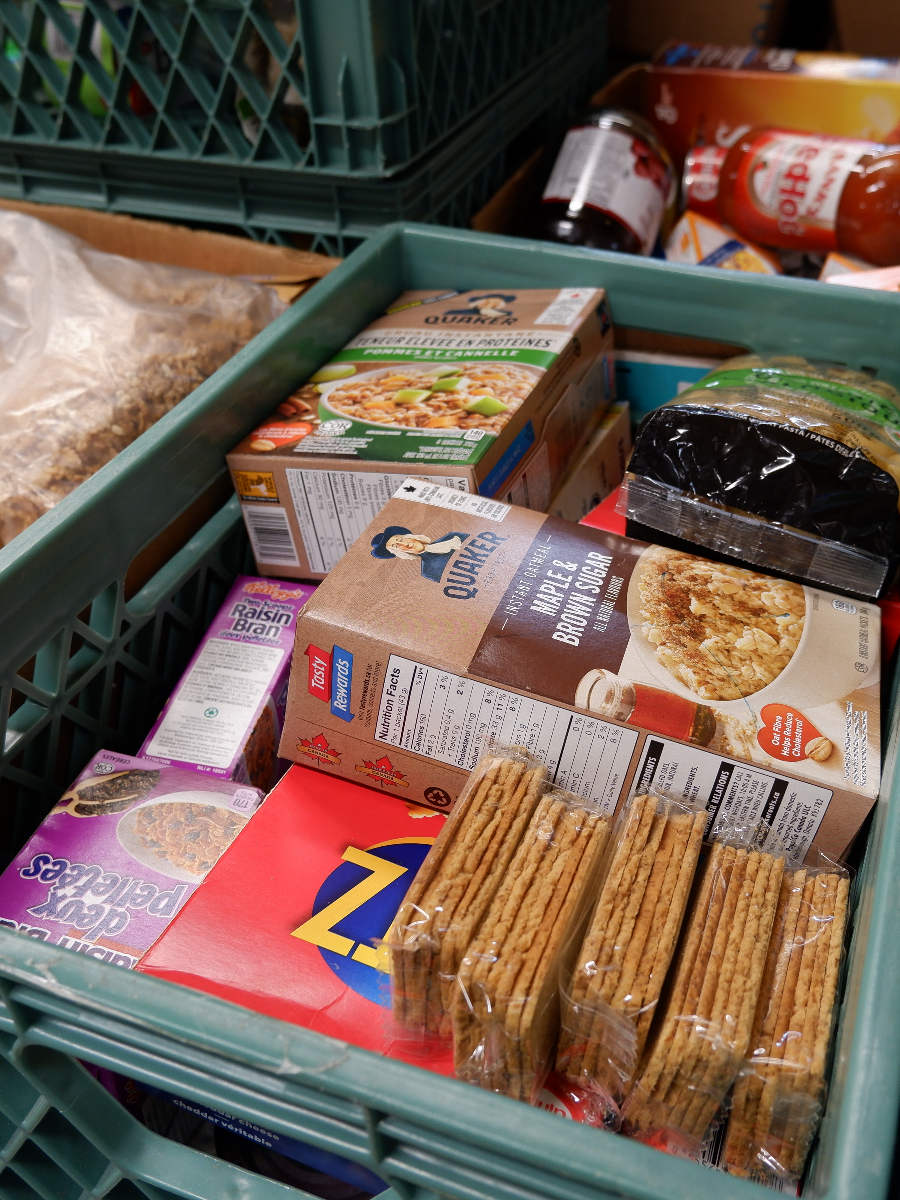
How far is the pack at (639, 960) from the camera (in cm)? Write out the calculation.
Endpoints: (681, 801), (575, 1119)
True span ≈ 10.0 cm
Apparent span = √((681 - 575)² + (1119 - 801)²) = 335 px
Focal length ≈ 1150 px
Depth = focal length × true span / apparent span = 1150 × 10.0 / 335 = 34.3 cm
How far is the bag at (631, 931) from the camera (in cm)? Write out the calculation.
Endpoints: (671, 797), (580, 1087)
True span ≈ 9.1 cm
Apparent span = √((671 - 580)² + (1087 - 797)²) = 304 px
Depth = focal length × true span / apparent span = 1150 × 9.1 / 304 = 34.4 cm
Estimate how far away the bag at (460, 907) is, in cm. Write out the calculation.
Endpoints: (513, 746), (401, 1027)
True span ≈ 9.6 cm
Apparent span = √((513 - 401)² + (1027 - 746)²) = 302 px
Depth = focal length × true span / apparent span = 1150 × 9.6 / 302 = 36.6 cm
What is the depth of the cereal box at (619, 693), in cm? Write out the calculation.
Endpoints: (303, 610), (882, 768)
True span ≈ 22.1 cm
Apparent span = √((882 - 303)² + (768 - 610)²) = 600 px
Depth = focal length × true span / apparent span = 1150 × 22.1 / 600 = 42.4 cm
